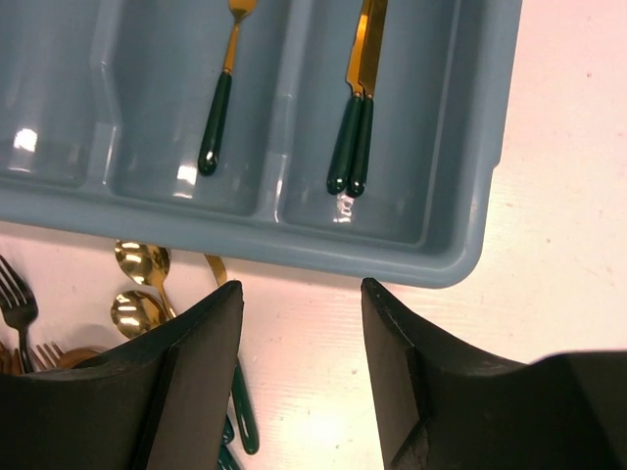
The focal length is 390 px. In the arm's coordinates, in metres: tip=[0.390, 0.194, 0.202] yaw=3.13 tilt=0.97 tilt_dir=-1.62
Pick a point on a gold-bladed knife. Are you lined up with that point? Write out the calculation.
Gold-bladed knife: pixel (345, 146)
Spot straight below the gripper: (298, 280)
Error right in the image: about 0.039 m
Error up in the image: about 0.107 m
Image right, in the arm's axes = (cos(yaw), sin(yaw)) = (cos(3.13), sin(3.13)) = (-1.000, 0.012)
Image up, in the arm's axes = (-sin(yaw), cos(yaw)) = (-0.012, -1.000)
Move = error right * image right + error up * image up = 0.039 * (-1.000, 0.012) + 0.107 * (-0.012, -1.000) = (-0.040, -0.107) m
New position = tip + move = (0.390, 0.194) + (-0.040, -0.107) = (0.350, 0.087) m
Length of the move = sqrt((-0.040)^2 + (-0.107)^2) = 0.114 m
Lined up (within 0.02 m)? 0.114 >= 0.02, so no
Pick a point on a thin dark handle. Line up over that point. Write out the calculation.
Thin dark handle: pixel (212, 137)
Spot straight below the gripper: (298, 280)
Error right in the image: about -0.068 m
Error up in the image: about 0.114 m
Image right, in the arm's axes = (cos(yaw), sin(yaw)) = (cos(3.13), sin(3.13)) = (-1.000, 0.012)
Image up, in the arm's axes = (-sin(yaw), cos(yaw)) = (-0.012, -1.000)
Move = error right * image right + error up * image up = -0.068 * (-1.000, 0.012) + 0.114 * (-0.012, -1.000) = (0.067, -0.115) m
New position = tip + move = (0.390, 0.194) + (0.067, -0.115) = (0.457, 0.079) m
Length of the move = sqrt(0.067^2 + (-0.115)^2) = 0.133 m
Already lined up (within 0.02 m)? 0.133 >= 0.02, so no
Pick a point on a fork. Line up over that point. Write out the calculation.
Fork: pixel (18, 304)
Spot straight below the gripper: (298, 280)
Error right in the image: about -0.224 m
Error up in the image: about -0.017 m
Image right, in the arm's axes = (cos(yaw), sin(yaw)) = (cos(3.13), sin(3.13)) = (-1.000, 0.012)
Image up, in the arm's axes = (-sin(yaw), cos(yaw)) = (-0.012, -1.000)
Move = error right * image right + error up * image up = -0.224 * (-1.000, 0.012) + (-0.017) * (-0.012, -1.000) = (0.224, 0.014) m
New position = tip + move = (0.390, 0.194) + (0.224, 0.014) = (0.614, 0.208) m
Length of the move = sqrt(0.224^2 + 0.014^2) = 0.224 m
Already lined up (within 0.02 m)? 0.224 >= 0.02, so no
